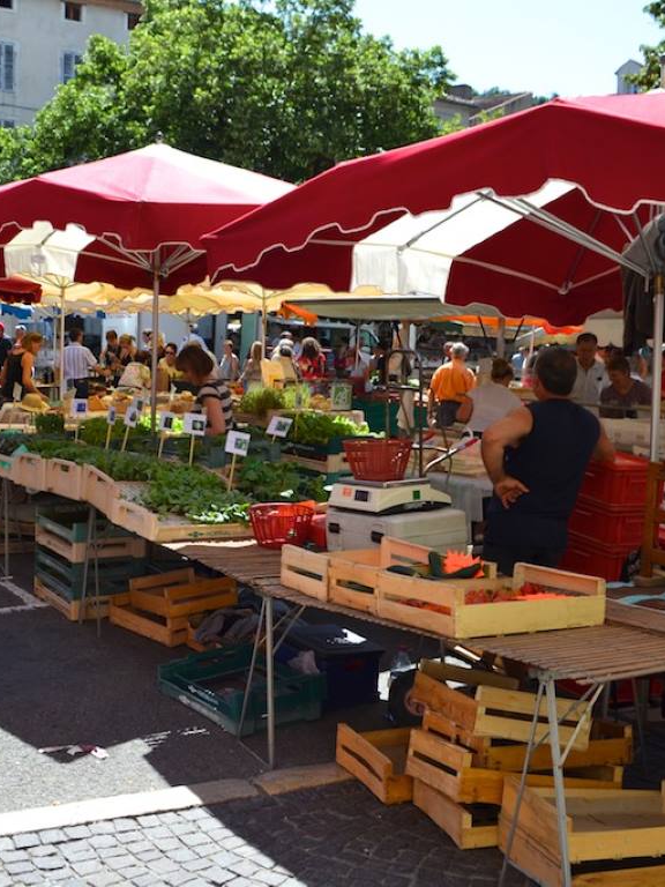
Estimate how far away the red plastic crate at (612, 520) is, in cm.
528.1
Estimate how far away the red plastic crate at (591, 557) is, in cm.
536.7
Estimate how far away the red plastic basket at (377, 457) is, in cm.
582.0
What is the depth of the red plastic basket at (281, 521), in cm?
596.9
